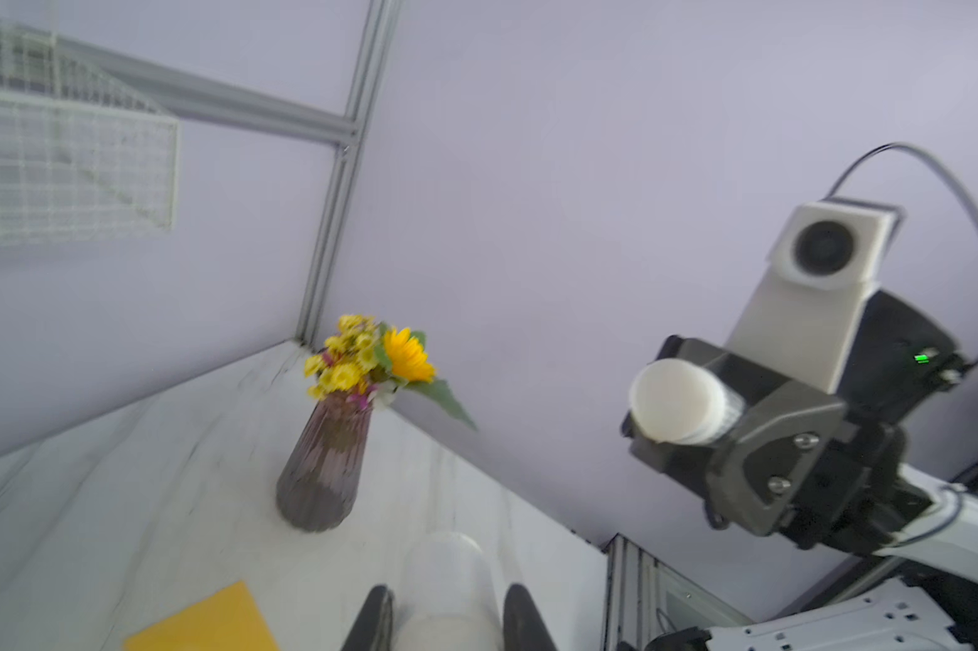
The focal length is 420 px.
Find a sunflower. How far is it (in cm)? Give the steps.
Pixel: (404, 349)
Edge pixels: (401, 331), (416, 381)
Size in the image = sqrt((416 - 401)^2 + (381 - 331)^2) = 52 px
Physical size: about 5.6 cm
Distance from the camera = focal length * physical size / size in the image = 420 * 5.6 / 52 = 45.2 cm
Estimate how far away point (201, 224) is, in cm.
57.7
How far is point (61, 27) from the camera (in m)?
0.353
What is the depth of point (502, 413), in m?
0.790
